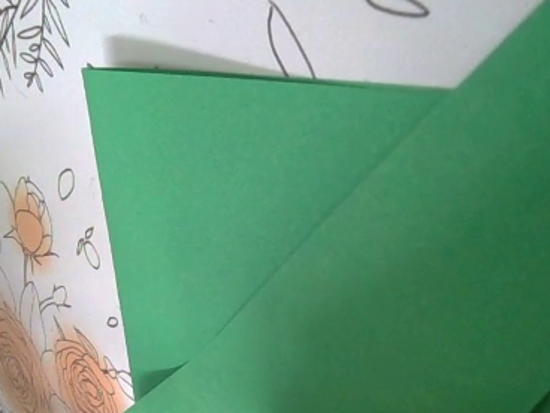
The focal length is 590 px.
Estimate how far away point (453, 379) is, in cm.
6.2
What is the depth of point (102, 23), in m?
0.086
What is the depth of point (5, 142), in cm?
12.2
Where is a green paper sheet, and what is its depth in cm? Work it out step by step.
Position in the image: (396, 349)
Endpoints: (335, 212), (529, 409)
Span in pixels = √((529 - 335)² + (409 - 212)²) = 276 px
Physical span ≈ 2.9 cm
Depth = focal length × physical span / span in pixels = 590 × 2.9 / 276 = 6.2 cm
